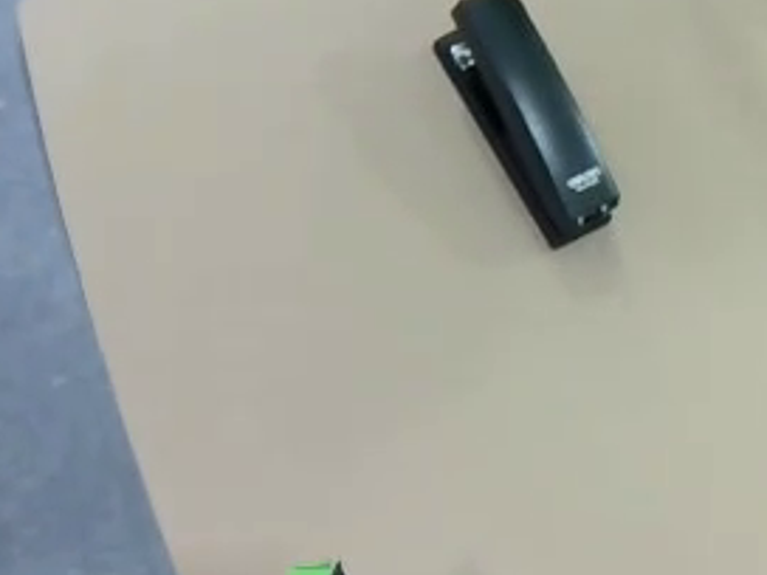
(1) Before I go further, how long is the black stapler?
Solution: 4.6 inches
